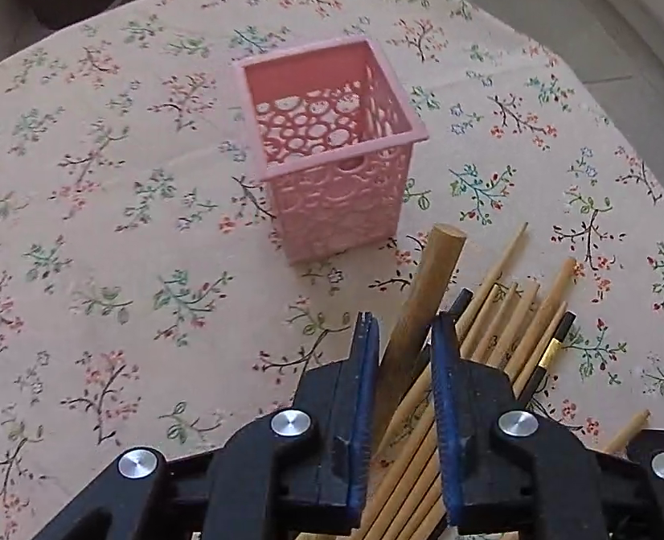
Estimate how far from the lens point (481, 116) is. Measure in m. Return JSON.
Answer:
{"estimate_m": 0.344}
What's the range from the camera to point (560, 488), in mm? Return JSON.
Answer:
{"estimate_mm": 61}
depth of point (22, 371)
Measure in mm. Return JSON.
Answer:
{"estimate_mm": 265}
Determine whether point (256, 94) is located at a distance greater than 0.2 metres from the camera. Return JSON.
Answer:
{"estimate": true}
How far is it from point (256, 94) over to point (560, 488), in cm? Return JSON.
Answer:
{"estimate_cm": 23.3}
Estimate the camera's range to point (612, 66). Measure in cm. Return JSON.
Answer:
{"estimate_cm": 73.7}
